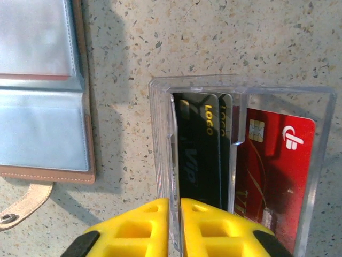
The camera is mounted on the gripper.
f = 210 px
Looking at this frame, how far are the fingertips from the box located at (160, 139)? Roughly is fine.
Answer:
~71mm
